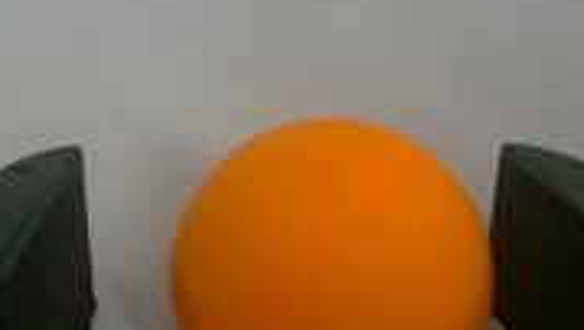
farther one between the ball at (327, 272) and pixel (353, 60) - pixel (353, 60)
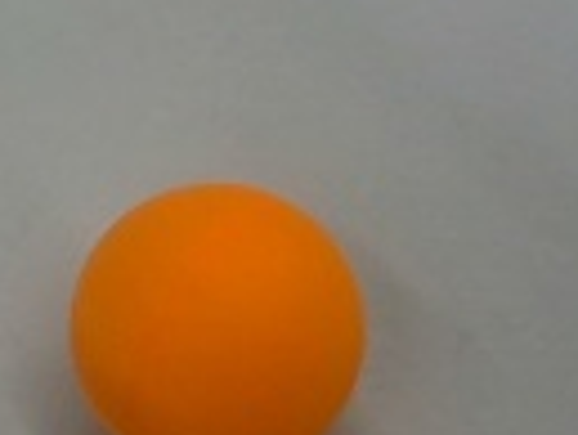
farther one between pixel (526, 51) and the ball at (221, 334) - pixel (526, 51)
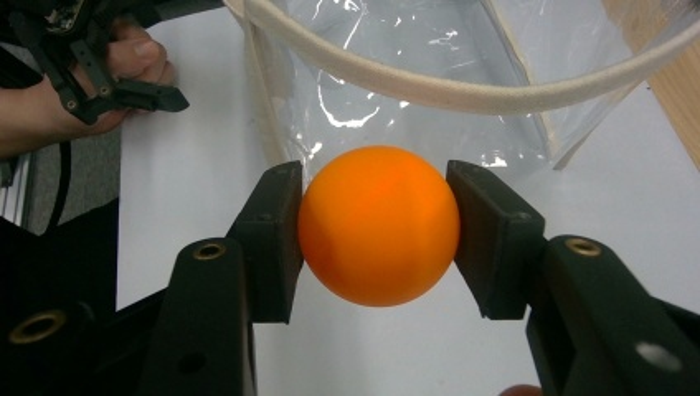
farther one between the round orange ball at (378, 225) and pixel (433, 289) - pixel (433, 289)
